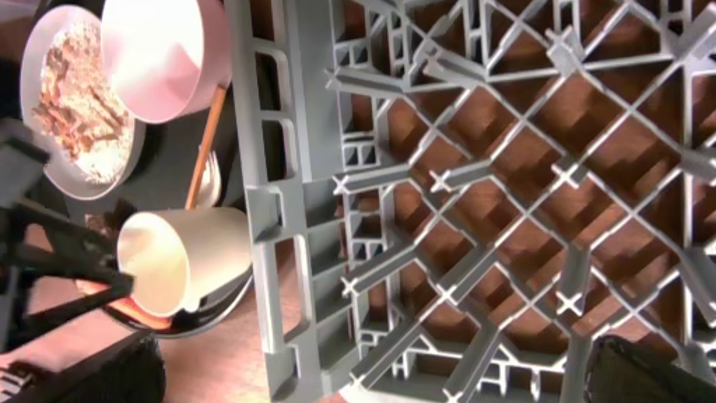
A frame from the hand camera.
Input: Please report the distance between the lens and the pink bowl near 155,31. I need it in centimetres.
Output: 39 cm.
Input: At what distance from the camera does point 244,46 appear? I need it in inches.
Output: 10 in.
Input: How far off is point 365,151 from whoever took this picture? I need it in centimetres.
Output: 31 cm.
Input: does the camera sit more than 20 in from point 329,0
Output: No.
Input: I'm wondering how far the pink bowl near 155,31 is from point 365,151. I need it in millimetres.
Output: 224 mm.
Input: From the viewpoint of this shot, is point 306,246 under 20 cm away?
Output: No.
